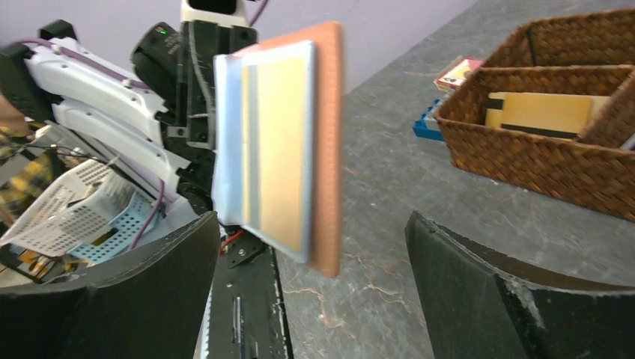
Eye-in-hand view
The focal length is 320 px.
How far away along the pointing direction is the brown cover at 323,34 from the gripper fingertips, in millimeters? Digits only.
37

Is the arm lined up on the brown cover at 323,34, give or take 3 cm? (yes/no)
no

